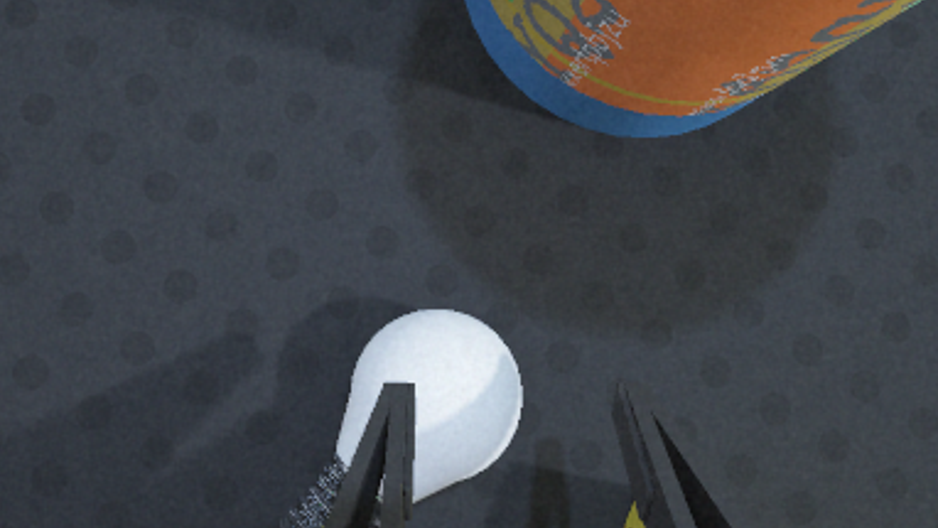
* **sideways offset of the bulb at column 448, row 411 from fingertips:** Left by 9 mm
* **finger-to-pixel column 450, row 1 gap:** 80 mm
